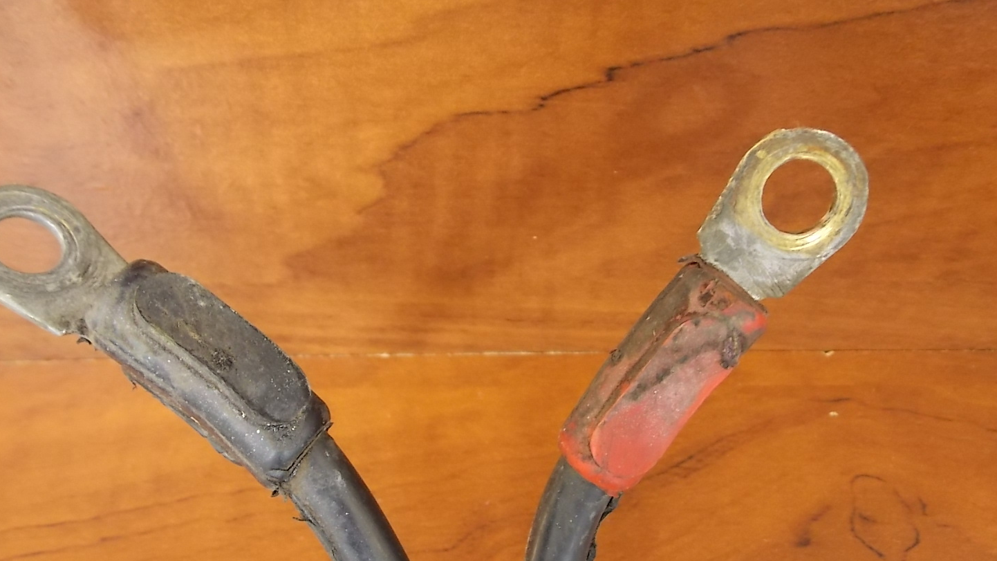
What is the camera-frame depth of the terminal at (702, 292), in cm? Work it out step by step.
Edges: (844, 140), (568, 462)
Actual size across the view ≈ 6.2 cm
Apparent size = √((844 − 568)² + (462 − 140)²) = 424 px
Focal length ≈ 860 px
Distance = focal length × actual size ÷ apparent size = 860 × 6.2 ÷ 424 = 12.6 cm
